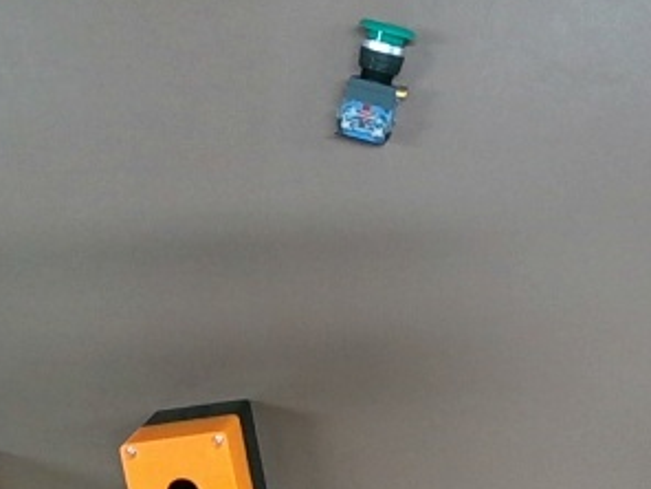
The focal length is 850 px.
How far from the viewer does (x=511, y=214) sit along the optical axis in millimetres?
576

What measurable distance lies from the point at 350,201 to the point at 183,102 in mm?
133

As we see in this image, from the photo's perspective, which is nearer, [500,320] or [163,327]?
[500,320]

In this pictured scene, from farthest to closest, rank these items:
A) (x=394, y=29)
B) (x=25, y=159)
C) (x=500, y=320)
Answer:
(x=25, y=159) → (x=500, y=320) → (x=394, y=29)

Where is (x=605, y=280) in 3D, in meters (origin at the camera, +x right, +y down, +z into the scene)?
(0.195, 0.025, 0.572)

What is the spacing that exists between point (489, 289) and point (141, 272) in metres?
0.245

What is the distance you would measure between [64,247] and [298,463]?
0.226 meters

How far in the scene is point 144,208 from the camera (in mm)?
621

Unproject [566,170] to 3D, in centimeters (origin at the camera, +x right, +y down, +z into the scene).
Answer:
(16.4, -5.0, 56.3)

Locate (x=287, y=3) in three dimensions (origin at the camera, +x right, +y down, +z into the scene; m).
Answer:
(-0.025, -0.162, 0.578)

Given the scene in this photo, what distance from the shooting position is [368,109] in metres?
0.557

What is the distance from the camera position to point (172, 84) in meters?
0.602

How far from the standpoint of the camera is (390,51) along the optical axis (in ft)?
1.812

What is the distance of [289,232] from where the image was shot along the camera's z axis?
1.987 ft

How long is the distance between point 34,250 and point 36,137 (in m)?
0.079

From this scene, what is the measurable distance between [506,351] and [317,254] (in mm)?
149

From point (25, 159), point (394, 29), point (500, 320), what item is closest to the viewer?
point (394, 29)

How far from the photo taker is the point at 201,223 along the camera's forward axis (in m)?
0.615

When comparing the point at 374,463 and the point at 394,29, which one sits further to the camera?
the point at 374,463

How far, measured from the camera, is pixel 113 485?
65.7 centimetres

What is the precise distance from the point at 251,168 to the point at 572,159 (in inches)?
8.70

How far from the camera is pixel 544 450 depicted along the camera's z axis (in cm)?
60.1

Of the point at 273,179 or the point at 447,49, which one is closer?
the point at 447,49
